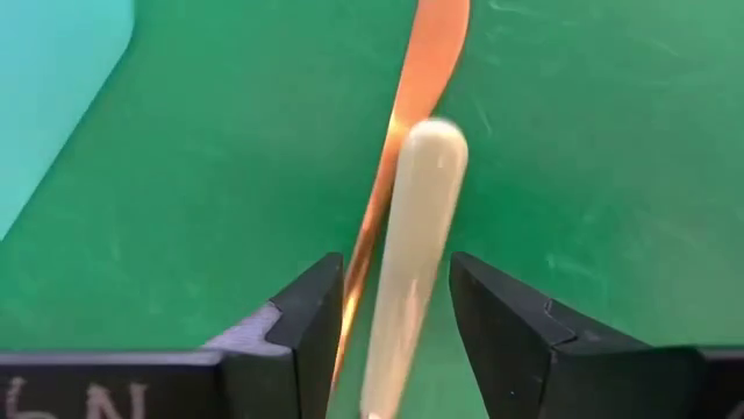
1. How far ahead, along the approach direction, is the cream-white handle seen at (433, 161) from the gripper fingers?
0.8 cm
